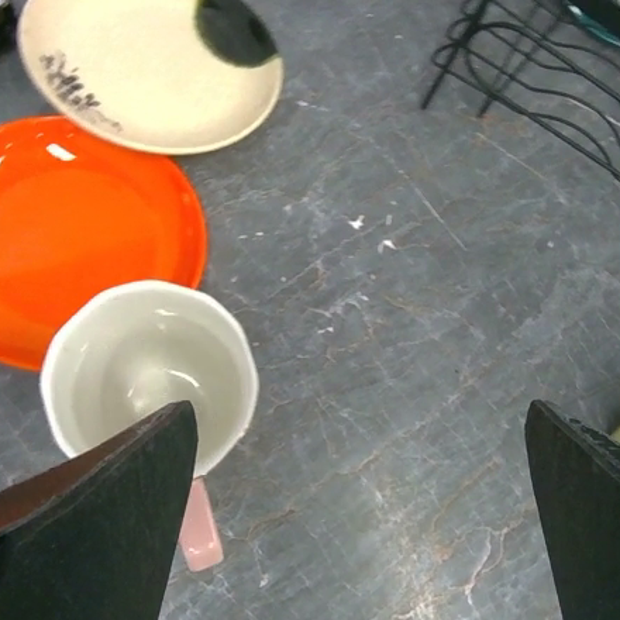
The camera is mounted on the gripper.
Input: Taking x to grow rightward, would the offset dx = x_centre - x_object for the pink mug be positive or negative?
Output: positive
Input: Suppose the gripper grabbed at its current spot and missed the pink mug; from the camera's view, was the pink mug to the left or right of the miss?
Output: left
